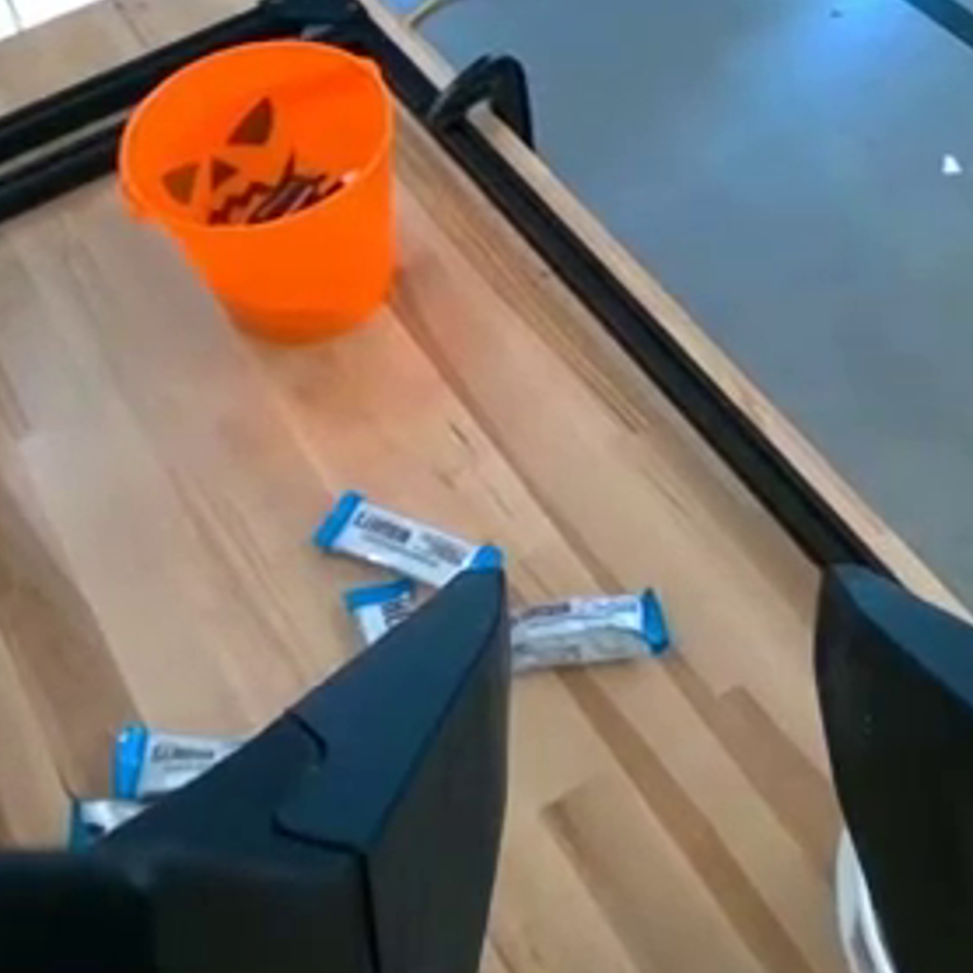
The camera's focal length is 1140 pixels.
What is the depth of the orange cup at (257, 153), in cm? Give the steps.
Actual span: about 16.8 cm
Opposite edges: (257, 43), (257, 334)
Span in the image = 334 - 43 = 291 px
Distance from the camera = focal length * actual span / span in the image = 1140 * 16.8 / 291 = 65.8 cm
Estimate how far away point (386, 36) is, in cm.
79.3
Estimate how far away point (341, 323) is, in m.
0.667
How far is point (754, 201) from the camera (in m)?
1.908
